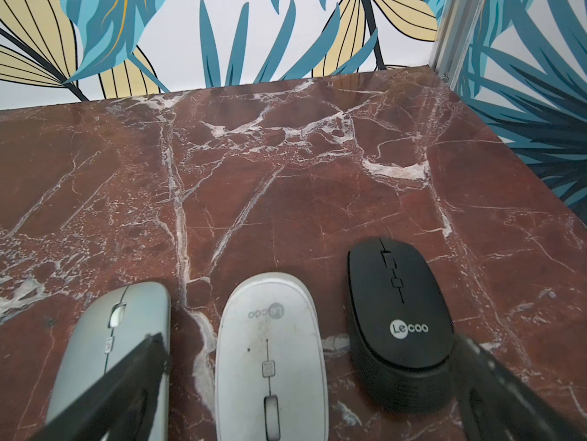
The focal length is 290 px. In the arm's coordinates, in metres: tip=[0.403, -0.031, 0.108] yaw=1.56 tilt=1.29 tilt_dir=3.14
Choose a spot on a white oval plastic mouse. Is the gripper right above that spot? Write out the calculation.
White oval plastic mouse: at (270, 379)
Going straight down, the gripper lands at: (308, 408)
Error right in the image ≈ -0.019 m
Error up in the image ≈ 0.011 m
Image right, in the arm's axes = (cos(yaw), sin(yaw)) = (cos(1.56), sin(1.56)) = (0.011, 1.000)
Image up, in the arm's axes = (-sin(yaw), cos(yaw)) = (-1.000, 0.011)
Move = error right * image right + error up * image up = -0.019 * (0.011, 1.000) + 0.011 * (-1.000, 0.011) = (-0.011, -0.019) m
New position = tip + move = (0.403, -0.031) + (-0.011, -0.019) = (0.392, -0.050) m
Distance to move = sqrt((-0.011)^2 + (-0.019)^2) = 0.022 m
Lined up (within 0.02 m)? 0.022 >= 0.02, so no
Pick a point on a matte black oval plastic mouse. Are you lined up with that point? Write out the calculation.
Matte black oval plastic mouse: at (400, 316)
Going straight down, the gripper lands at: (308, 408)
Error right in the image ≈ 0.052 m
Error up in the image ≈ 0.039 m
Image right, in the arm's axes = (cos(yaw), sin(yaw)) = (cos(1.56), sin(1.56)) = (0.011, 1.000)
Image up, in the arm's axes = (-sin(yaw), cos(yaw)) = (-1.000, 0.011)
Move = error right * image right + error up * image up = 0.052 * (0.011, 1.000) + 0.039 * (-1.000, 0.011) = (-0.038, 0.052) m
New position = tip + move = (0.403, -0.031) + (-0.038, 0.052) = (0.365, 0.021) m
Distance to move = sqrt((-0.038)^2 + 0.052^2) = 0.064 m
Lined up (within 0.02 m)? 0.064 >= 0.02, so no
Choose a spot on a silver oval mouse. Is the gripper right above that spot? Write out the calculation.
Silver oval mouse: at (129, 314)
Going straight down, the gripper lands at: (308, 408)
Error right in the image ≈ -0.108 m
Error up in the image ≈ 0.044 m
Image right, in the arm's axes = (cos(yaw), sin(yaw)) = (cos(1.56), sin(1.56)) = (0.011, 1.000)
Image up, in the arm's axes = (-sin(yaw), cos(yaw)) = (-1.000, 0.011)
Move = error right * image right + error up * image up = -0.108 * (0.011, 1.000) + 0.044 * (-1.000, 0.011) = (-0.045, -0.108) m
New position = tip + move = (0.403, -0.031) + (-0.045, -0.108) = (0.358, -0.139) m
Distance to move = sqrt((-0.045)^2 + (-0.108)^2) = 0.117 m
Lined up (within 0.02 m)? 0.117 >= 0.02, so no
